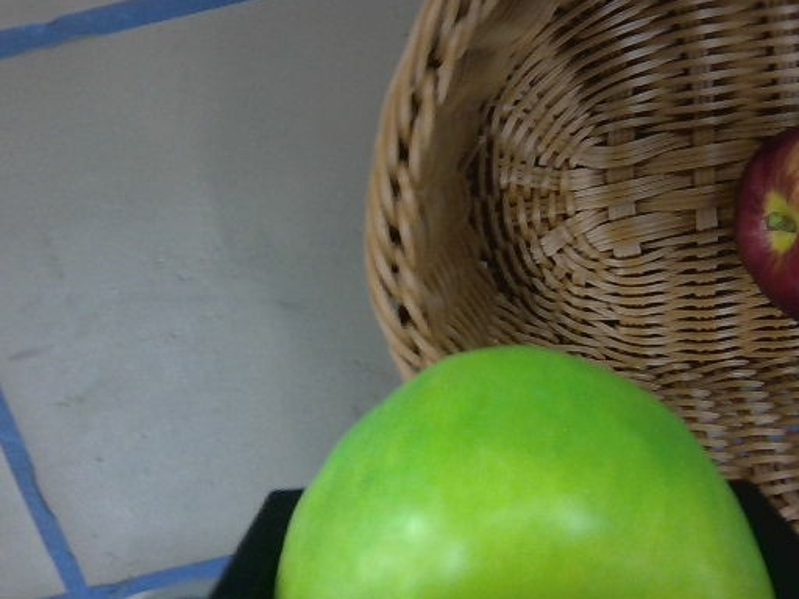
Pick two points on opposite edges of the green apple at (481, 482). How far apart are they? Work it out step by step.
True span ~ 6.9 cm
Edge pixels: (312, 482), (726, 482)
Apparent span = 726 - 312 = 414 px
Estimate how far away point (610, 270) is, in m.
0.30
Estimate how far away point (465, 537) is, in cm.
10.2
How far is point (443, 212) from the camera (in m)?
0.27
